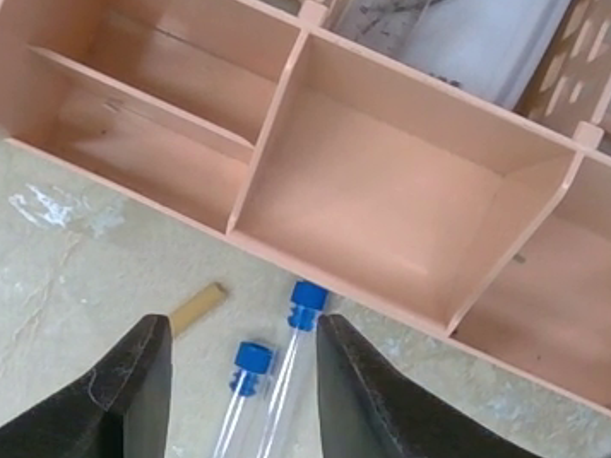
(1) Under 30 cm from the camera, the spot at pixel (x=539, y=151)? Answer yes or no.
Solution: yes
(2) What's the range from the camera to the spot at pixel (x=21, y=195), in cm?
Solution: 28.3 cm
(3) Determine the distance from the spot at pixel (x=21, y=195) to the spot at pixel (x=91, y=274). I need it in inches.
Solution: 1.6 in
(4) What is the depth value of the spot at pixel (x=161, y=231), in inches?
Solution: 11.2 in
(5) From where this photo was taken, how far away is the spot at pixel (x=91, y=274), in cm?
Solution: 28.3 cm
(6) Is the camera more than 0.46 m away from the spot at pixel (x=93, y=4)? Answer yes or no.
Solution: no
